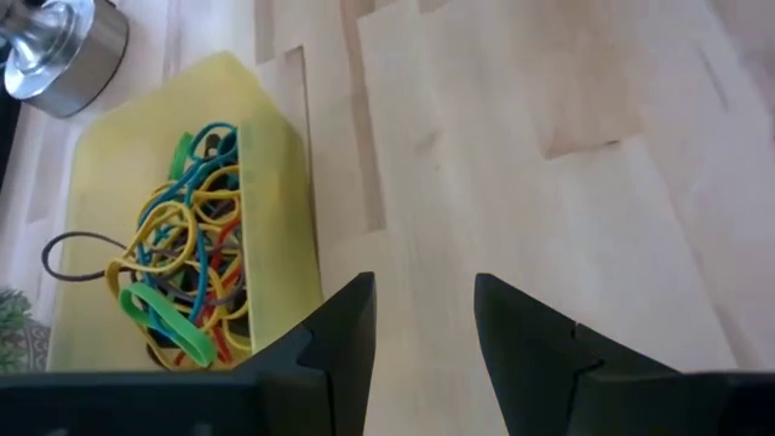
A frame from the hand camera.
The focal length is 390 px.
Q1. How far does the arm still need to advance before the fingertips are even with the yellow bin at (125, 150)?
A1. 156 mm

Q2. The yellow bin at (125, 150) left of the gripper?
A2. yes

